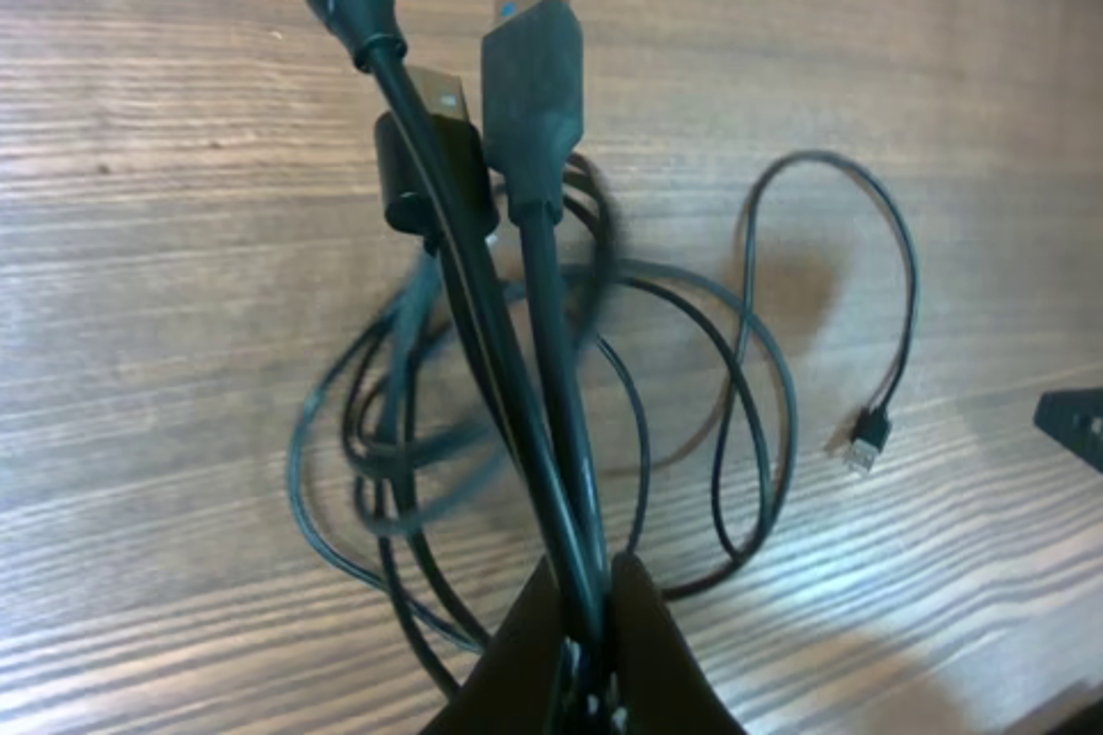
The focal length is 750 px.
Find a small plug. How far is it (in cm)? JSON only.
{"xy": [875, 427], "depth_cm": 36.7}
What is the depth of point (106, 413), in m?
0.21
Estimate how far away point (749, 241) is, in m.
0.32
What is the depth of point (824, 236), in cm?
34.6
